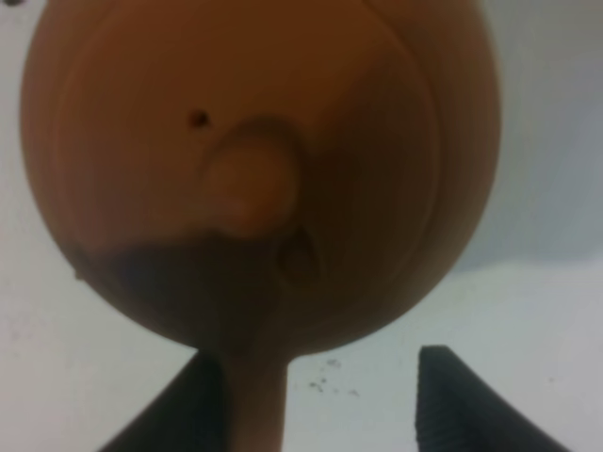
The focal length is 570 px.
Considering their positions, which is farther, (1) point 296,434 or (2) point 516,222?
(1) point 296,434

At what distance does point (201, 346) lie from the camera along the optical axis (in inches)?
4.81

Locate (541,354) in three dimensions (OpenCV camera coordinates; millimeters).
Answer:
(72, 39, 176)

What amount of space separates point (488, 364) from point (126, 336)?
4.32 inches

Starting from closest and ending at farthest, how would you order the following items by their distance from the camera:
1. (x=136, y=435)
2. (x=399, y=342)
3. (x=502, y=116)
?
(x=136, y=435), (x=502, y=116), (x=399, y=342)

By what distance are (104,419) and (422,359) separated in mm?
116

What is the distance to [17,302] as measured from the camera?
6.64 inches

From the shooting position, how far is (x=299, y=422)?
184mm

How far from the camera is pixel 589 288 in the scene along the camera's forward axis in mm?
169

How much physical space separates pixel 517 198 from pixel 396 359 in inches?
2.35

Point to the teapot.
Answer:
[253, 159]

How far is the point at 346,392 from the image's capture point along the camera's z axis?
18.0 cm

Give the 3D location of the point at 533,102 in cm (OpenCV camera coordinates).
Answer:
(6.0, -3.3, 15.1)

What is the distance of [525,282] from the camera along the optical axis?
168mm

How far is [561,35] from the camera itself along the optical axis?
146 millimetres

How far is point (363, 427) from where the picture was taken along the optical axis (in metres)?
0.18

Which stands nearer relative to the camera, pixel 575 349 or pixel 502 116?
pixel 502 116

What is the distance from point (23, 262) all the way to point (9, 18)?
66mm
